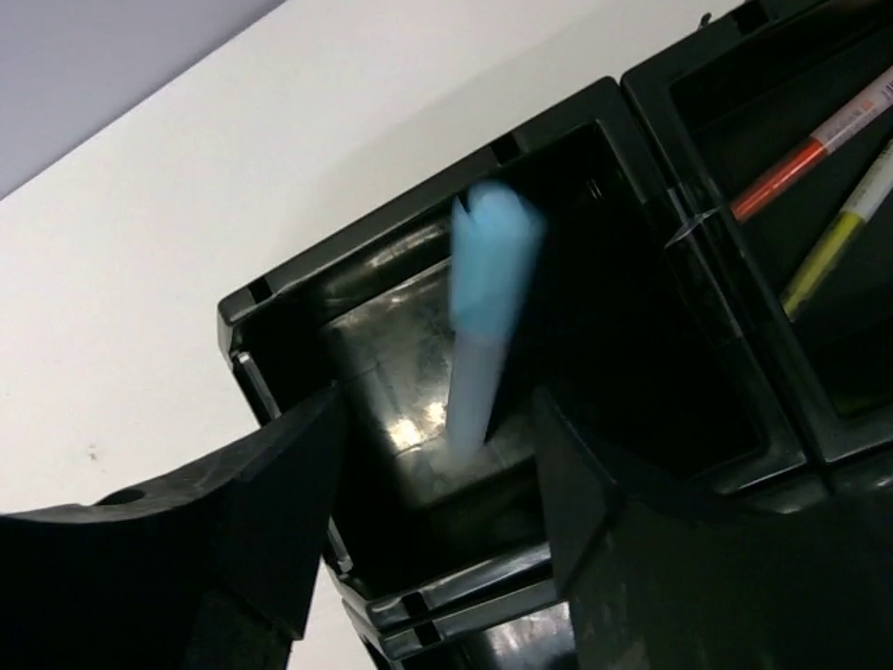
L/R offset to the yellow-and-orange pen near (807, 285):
5 in right
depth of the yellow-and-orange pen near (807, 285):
8 in
